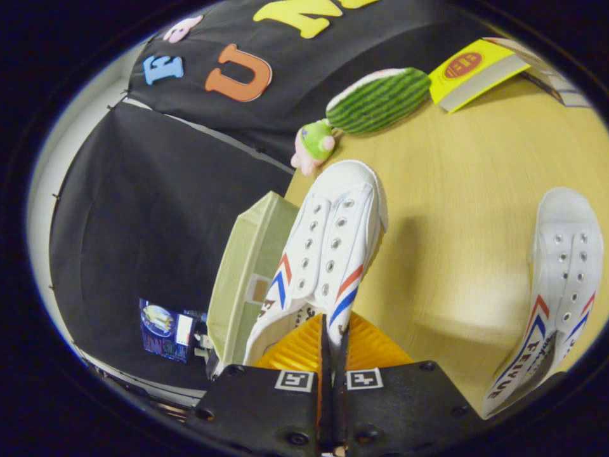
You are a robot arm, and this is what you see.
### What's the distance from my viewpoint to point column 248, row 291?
Approx. 220 mm

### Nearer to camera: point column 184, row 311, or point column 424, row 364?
Point column 424, row 364

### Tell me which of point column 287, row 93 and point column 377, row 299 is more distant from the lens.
Point column 287, row 93

